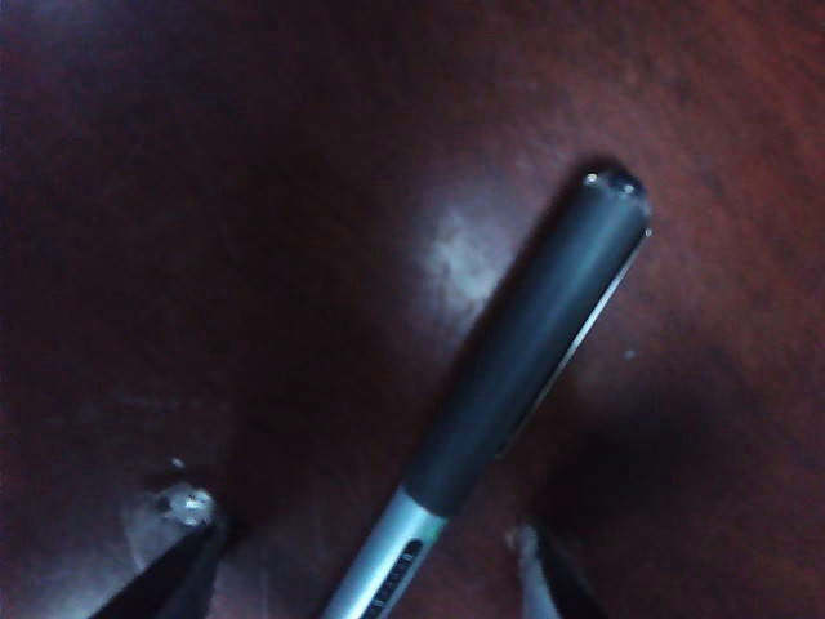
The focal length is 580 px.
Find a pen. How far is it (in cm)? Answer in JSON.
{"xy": [516, 388], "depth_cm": 9.3}
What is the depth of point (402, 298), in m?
0.10
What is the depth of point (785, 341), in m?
0.10
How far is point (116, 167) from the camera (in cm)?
8.9
